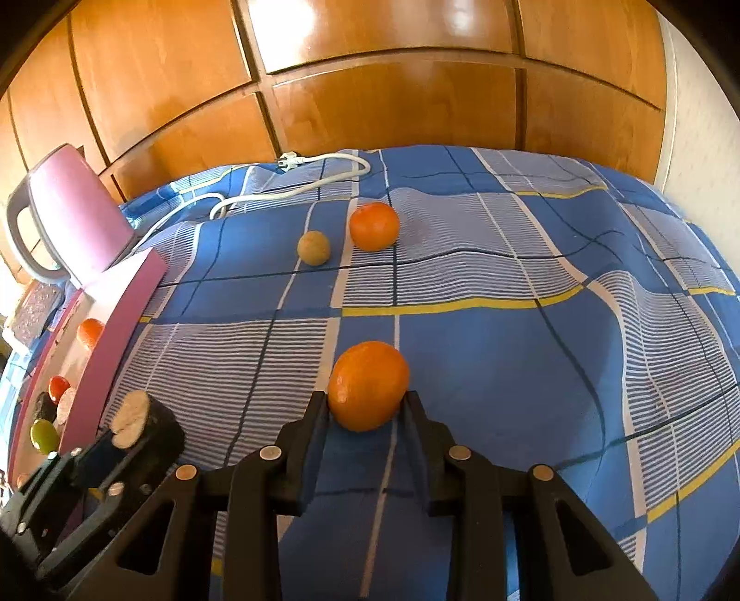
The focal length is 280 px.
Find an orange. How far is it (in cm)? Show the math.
Position in the image: (368, 383)
Edges: (347, 428), (385, 343)
Size in the image = sqrt((385 - 347)^2 + (428 - 343)^2) = 93 px
Physical size ≈ 3.9 cm
Depth = focal length * physical size / size in the image = 280 * 3.9 / 93 = 11.7 cm
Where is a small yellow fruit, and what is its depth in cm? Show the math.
Position in the image: (314, 249)
Edges: (313, 230), (313, 266)
Size in the image = 266 - 230 = 36 px
Physical size ≈ 2.8 cm
Depth = focal length * physical size / size in the image = 280 * 2.8 / 36 = 21.8 cm
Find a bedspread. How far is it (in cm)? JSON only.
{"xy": [561, 320], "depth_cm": 14.5}
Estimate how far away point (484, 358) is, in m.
0.140
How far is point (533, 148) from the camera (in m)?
0.343
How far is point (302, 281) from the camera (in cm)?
20.6
